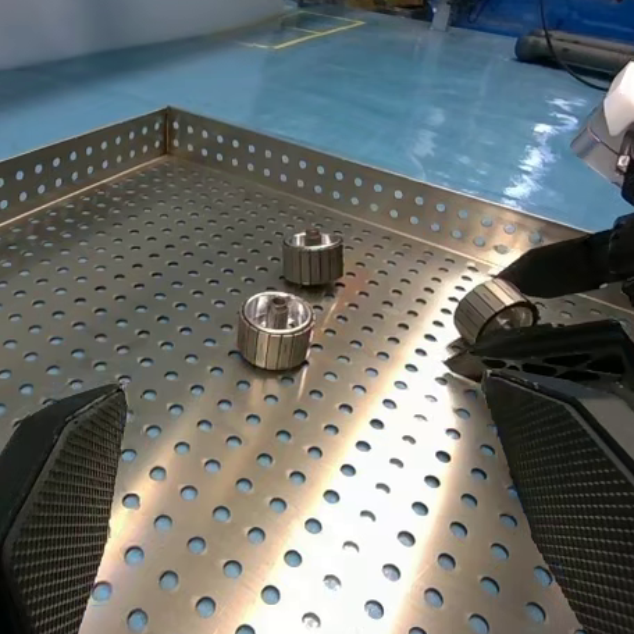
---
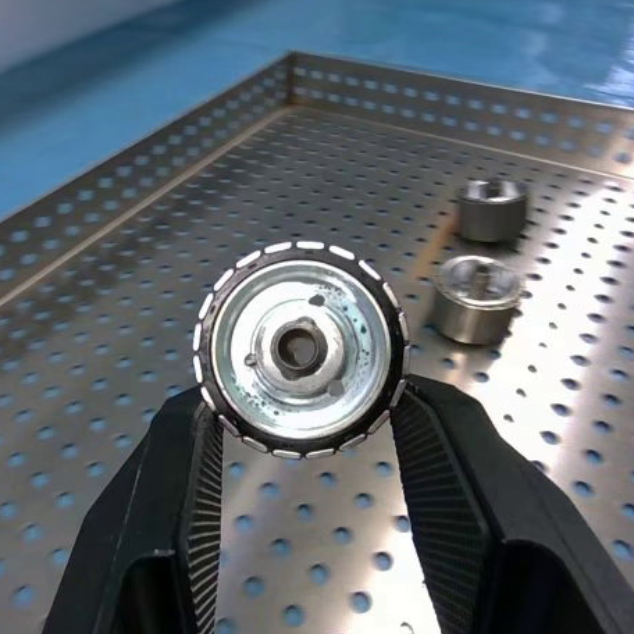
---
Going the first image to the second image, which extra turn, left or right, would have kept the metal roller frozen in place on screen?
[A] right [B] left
A
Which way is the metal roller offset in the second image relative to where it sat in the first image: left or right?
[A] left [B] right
B
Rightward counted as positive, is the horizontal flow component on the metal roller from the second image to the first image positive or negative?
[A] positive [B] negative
B
